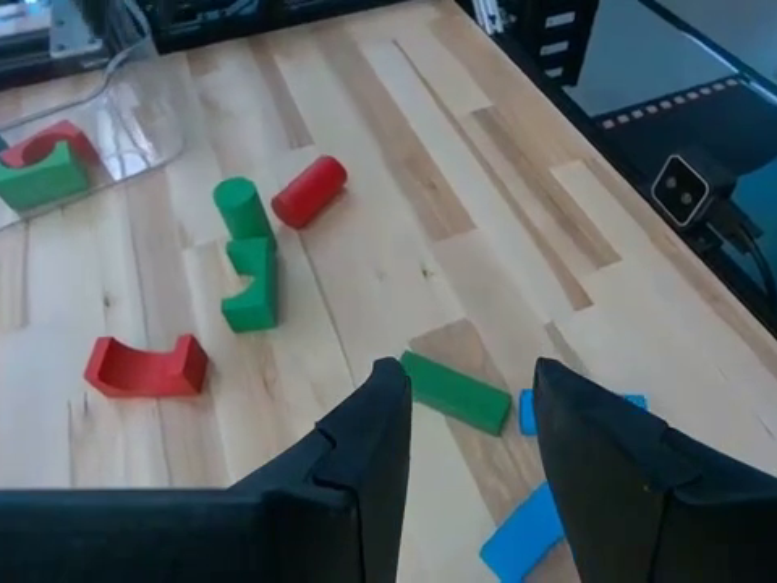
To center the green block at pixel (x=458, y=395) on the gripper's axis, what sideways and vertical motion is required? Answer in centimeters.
The sideways and vertical offset from the gripper's axis to the green block at pixel (x=458, y=395) is 1.1cm right and 11.0cm down.
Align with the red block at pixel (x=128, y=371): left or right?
Relative to my fingers, the red block at pixel (x=128, y=371) is on my left.
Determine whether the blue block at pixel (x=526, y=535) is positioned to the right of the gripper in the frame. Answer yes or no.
Yes.
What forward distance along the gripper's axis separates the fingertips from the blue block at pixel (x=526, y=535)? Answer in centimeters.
Ignoring sideways offset, the blue block at pixel (x=526, y=535) is ahead of the fingertips along the approach axis by 11.8cm.
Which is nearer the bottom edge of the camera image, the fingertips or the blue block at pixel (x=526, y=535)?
The blue block at pixel (x=526, y=535) is closer to the bottom edge than the fingertips.
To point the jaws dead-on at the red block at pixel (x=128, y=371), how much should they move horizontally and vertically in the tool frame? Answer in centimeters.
The sideways and vertical offset from the gripper's axis to the red block at pixel (x=128, y=371) is 19.8cm left and 10.2cm down.
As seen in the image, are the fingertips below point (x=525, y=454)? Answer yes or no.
No.
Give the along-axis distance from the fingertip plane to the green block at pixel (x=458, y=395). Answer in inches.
In the gripper's forward direction, the gap from the tips to the green block at pixel (x=458, y=395) measures 7.2in.
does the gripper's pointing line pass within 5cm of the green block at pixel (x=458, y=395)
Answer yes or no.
No.
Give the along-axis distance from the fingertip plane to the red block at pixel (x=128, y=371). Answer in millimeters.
Along the tool axis, the red block at pixel (x=128, y=371) sits beyond the tool tip by 197mm.
